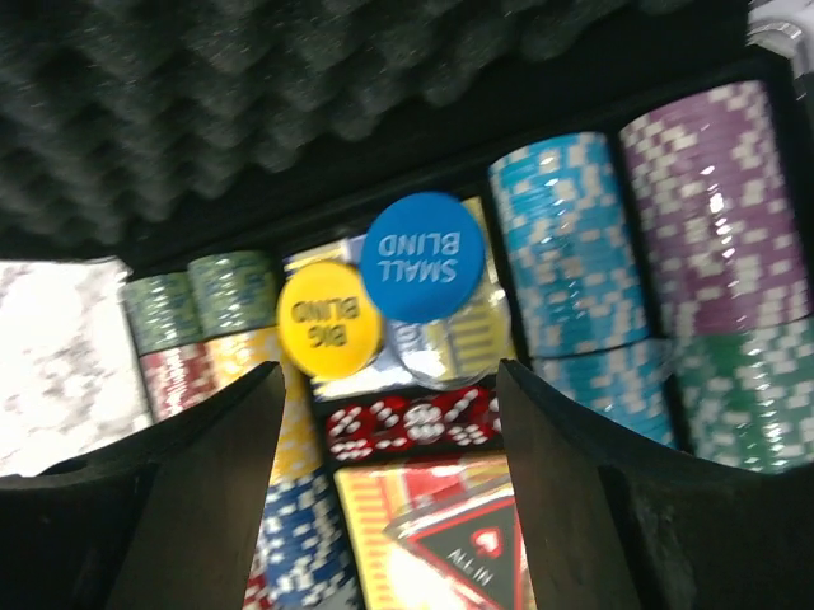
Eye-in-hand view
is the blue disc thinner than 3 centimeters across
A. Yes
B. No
B.
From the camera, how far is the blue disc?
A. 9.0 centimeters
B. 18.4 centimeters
B.
